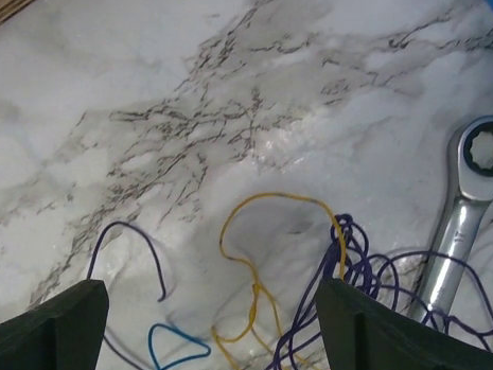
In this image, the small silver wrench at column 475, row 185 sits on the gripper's right.
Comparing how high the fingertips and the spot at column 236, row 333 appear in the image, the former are higher.
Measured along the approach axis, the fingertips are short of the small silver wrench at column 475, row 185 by 2.6 inches.
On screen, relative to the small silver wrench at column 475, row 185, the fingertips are lower.
